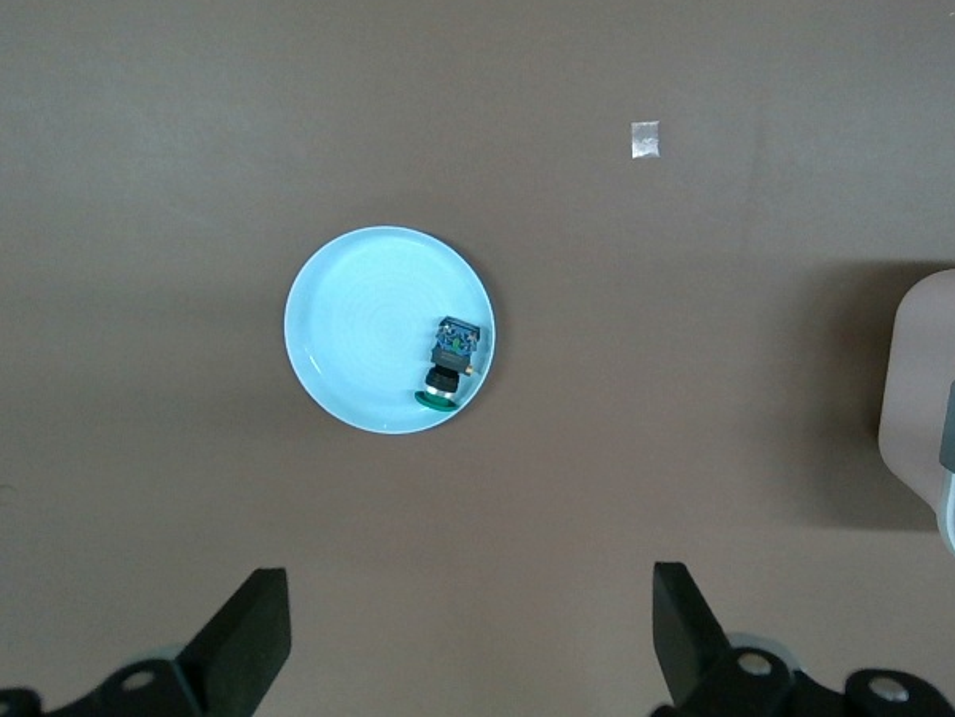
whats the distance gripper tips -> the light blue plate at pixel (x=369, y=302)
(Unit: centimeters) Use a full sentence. The light blue plate is located 41.2 centimetres from the end effector's fingertips.
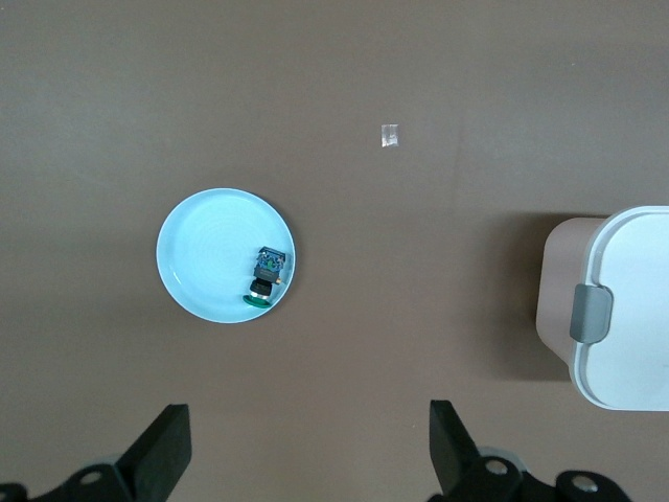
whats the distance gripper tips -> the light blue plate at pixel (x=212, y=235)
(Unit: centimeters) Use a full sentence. The light blue plate is located 42.9 centimetres from the end effector's fingertips.
